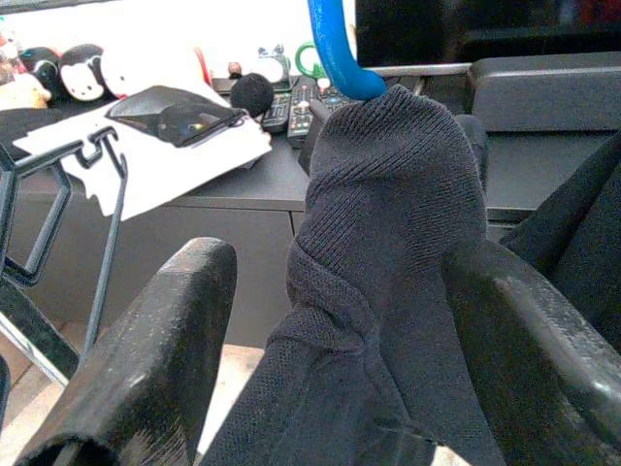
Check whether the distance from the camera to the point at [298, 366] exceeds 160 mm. No.
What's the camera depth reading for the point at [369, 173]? Approximately 103 mm.
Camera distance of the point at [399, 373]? Approximately 138 mm.
